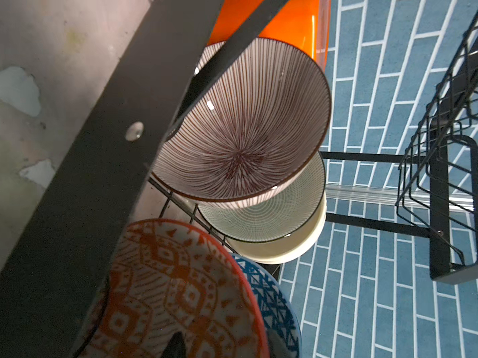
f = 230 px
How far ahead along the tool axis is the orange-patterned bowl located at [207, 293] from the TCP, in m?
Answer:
0.019
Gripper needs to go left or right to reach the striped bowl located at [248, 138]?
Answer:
right
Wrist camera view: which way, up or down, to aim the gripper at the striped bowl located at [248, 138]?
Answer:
up
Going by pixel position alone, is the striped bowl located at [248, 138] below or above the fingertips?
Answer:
above
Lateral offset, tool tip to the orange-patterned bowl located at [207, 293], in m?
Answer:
left by 0.005
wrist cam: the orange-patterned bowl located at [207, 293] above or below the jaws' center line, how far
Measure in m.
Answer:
up by 0.007
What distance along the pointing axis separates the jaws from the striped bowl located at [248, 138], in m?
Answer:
0.123
